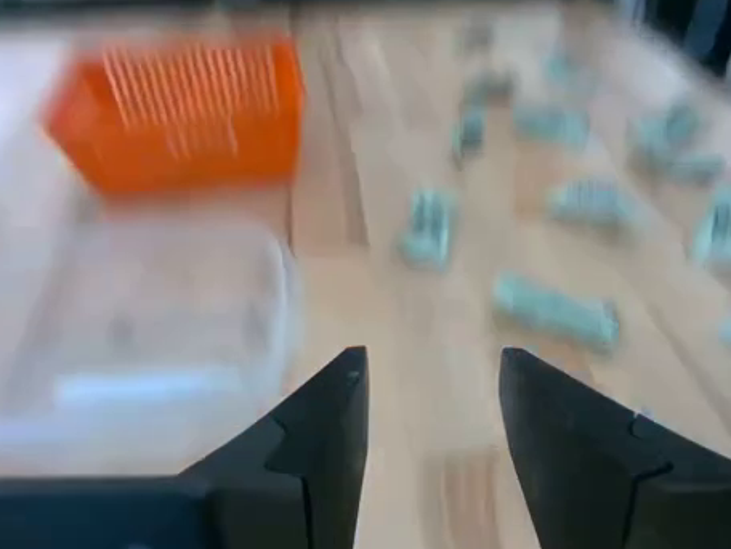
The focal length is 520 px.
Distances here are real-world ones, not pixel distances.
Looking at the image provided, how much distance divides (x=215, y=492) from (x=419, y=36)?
0.503m

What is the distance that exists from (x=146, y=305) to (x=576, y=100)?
32.8 centimetres

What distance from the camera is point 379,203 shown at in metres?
0.304

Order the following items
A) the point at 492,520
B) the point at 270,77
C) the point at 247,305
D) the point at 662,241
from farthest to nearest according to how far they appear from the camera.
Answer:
the point at 270,77
the point at 662,241
the point at 247,305
the point at 492,520

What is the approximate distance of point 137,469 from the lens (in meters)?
0.194

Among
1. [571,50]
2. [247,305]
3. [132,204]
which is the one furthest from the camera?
[571,50]

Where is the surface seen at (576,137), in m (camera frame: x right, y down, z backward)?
(0.144, -0.093, -0.348)

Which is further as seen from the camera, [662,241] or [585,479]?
[662,241]

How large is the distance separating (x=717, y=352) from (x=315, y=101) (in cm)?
30.5

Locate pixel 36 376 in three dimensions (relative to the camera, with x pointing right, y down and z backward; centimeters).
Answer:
(-14.1, 4.4, -22.6)

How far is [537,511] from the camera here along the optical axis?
8.5 centimetres

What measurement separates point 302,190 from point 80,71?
0.596 feet

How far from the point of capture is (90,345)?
237 millimetres

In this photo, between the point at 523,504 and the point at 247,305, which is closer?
the point at 523,504

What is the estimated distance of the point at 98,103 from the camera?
14.66 inches

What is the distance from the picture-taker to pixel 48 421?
21.0 centimetres

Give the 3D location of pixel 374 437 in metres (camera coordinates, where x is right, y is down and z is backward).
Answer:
(0.004, 0.063, -0.201)

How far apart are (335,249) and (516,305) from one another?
9.8cm

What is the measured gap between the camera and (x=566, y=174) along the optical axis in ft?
1.042

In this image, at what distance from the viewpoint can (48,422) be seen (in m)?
0.210

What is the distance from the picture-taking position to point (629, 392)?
8.24 inches

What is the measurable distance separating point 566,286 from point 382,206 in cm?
11.2

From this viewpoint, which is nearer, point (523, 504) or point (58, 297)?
point (523, 504)
